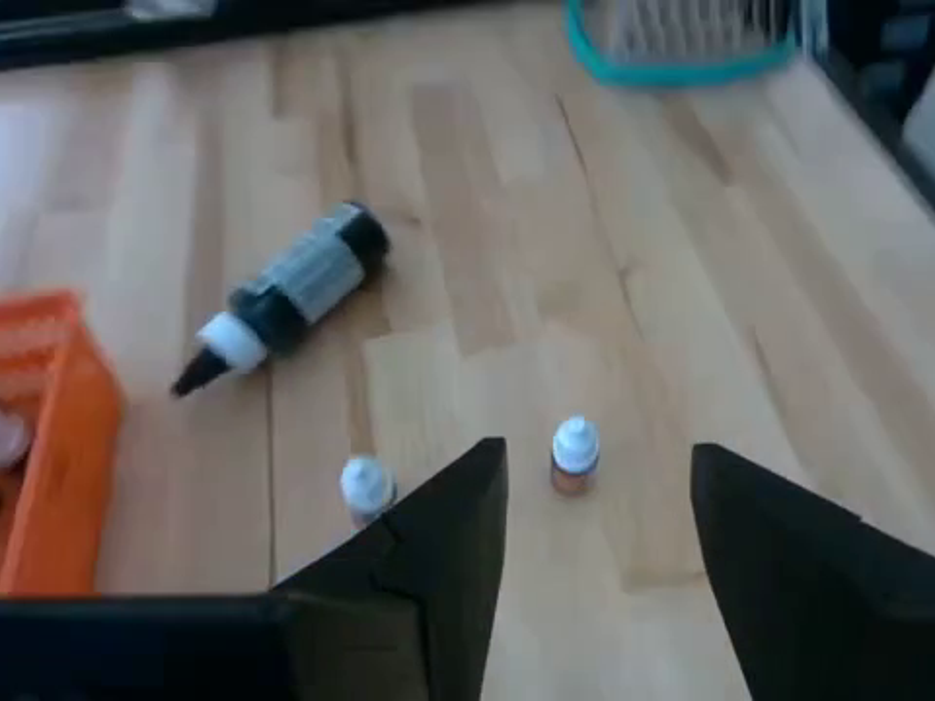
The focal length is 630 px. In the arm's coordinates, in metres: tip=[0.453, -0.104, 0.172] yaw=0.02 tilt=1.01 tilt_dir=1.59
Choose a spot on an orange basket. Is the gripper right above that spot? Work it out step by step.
Orange basket: at (12, 343)
Going straight down, the gripper lands at: (574, 666)
Error right in the picture ~ -0.229 m
Error up in the picture ~ 0.111 m
Picture right, in the arm's axes = (cos(yaw), sin(yaw)) = (cos(0.02), sin(0.02)) = (1.000, 0.020)
Picture up, in the arm's axes = (-sin(yaw), cos(yaw)) = (-0.020, 1.000)
Move = error right * picture right + error up * picture up = -0.229 * (1.000, 0.020) + 0.111 * (-0.020, 1.000) = (-0.231, 0.106) m
Target = tip + move = (0.453, -0.104) + (-0.231, 0.106) = (0.222, 0.002) m
Length of the move = sqrt((-0.231)**2 + 0.106**2) = 0.254 m
Lined up (within 0.02 m)? 0.254 >= 0.02, so no
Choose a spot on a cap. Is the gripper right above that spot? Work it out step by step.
Cap: at (573, 448)
Going straight down, the gripper lands at: (574, 666)
Error right in the picture ~ 0.000 m
Error up in the picture ~ 0.068 m
Picture right, in the arm's axes = (cos(yaw), sin(yaw)) = (cos(0.02), sin(0.02)) = (1.000, 0.020)
Picture up, in the arm's axes = (-sin(yaw), cos(yaw)) = (-0.020, 1.000)
Move = error right * picture right + error up * picture up = 0.000 * (1.000, 0.020) + 0.068 * (-0.020, 1.000) = (-0.001, 0.068) m
Target = tip + move = (0.453, -0.104) + (-0.001, 0.068) = (0.452, -0.036) m
Length of the move = sqrt((-0.001)**2 + 0.068**2) = 0.068 m
Lined up (within 0.02 m)? 0.068 >= 0.02, so no
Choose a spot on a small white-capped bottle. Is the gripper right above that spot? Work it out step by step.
Small white-capped bottle: at (367, 483)
Going straight down, the gripper lands at: (574, 666)
Error right in the picture ~ -0.075 m
Error up in the picture ~ 0.053 m
Picture right, in the arm's axes = (cos(yaw), sin(yaw)) = (cos(0.02), sin(0.02)) = (1.000, 0.020)
Picture up, in the arm's axes = (-sin(yaw), cos(yaw)) = (-0.020, 1.000)
Move = error right * picture right + error up * picture up = -0.075 * (1.000, 0.020) + 0.053 * (-0.020, 1.000) = (-0.076, 0.051) m
Target = tip + move = (0.453, -0.104) + (-0.076, 0.051) = (0.377, -0.053) m
Length of the move = sqrt((-0.076)**2 + 0.051**2) = 0.092 m
Lined up (within 0.02 m)? 0.092 >= 0.02, so no
